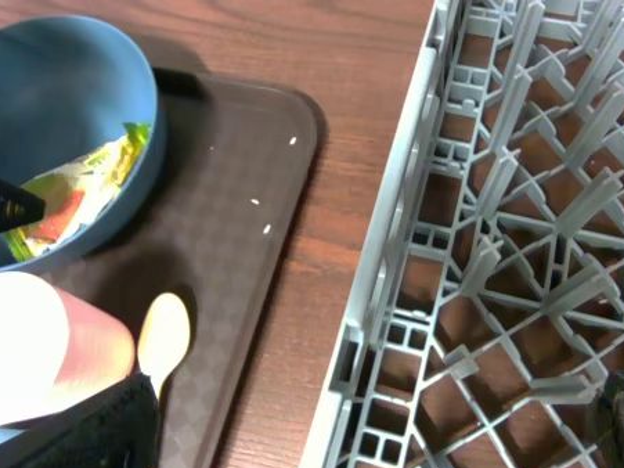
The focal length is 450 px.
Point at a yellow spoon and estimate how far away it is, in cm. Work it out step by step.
Location: (162, 346)
Edge pixels: (140, 336), (184, 352)
Size in the image = √((184 − 140)² + (352 − 336)²) = 47 px
Real size ≈ 3.2 cm
Depth = focal length × real size ÷ size in the image = 450 × 3.2 ÷ 47 = 30.6 cm
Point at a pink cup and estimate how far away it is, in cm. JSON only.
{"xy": [31, 351], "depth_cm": 22.0}
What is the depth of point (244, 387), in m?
0.292
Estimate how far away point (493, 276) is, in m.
0.295
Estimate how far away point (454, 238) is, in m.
0.299
